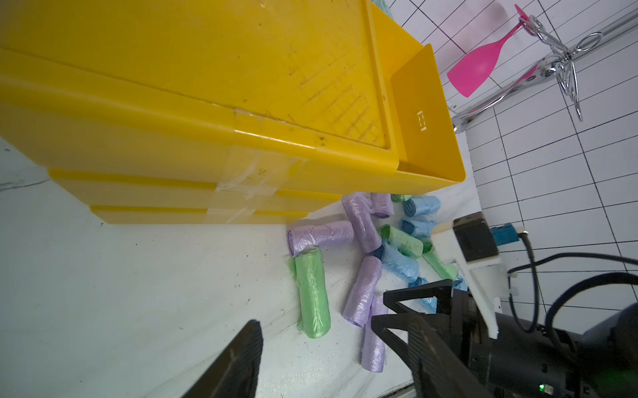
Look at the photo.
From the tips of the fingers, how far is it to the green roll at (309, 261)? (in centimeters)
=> ~22.9 cm.
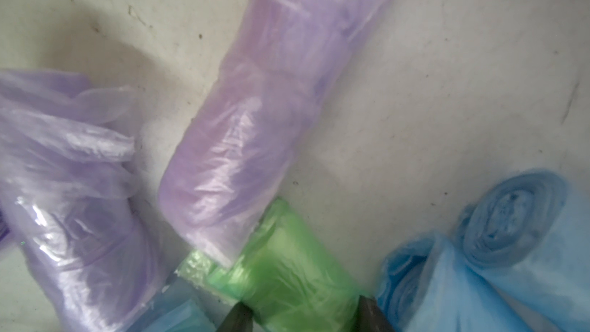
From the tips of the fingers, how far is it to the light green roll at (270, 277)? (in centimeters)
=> ~2.5 cm.
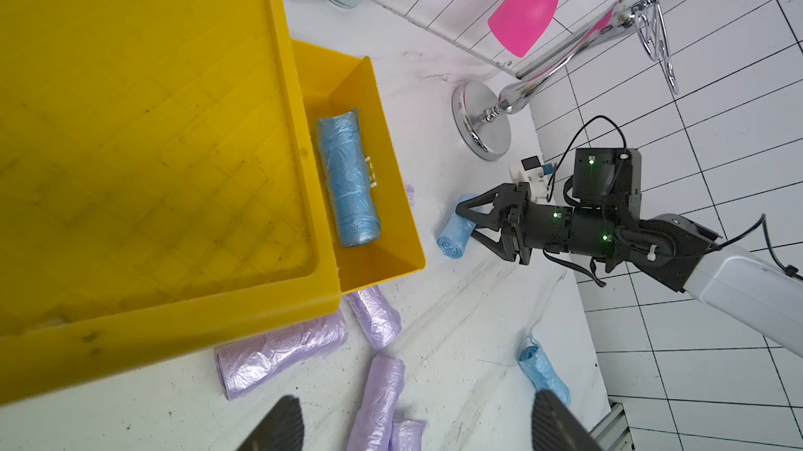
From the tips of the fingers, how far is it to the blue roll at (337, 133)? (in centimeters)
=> ~24.1 cm.
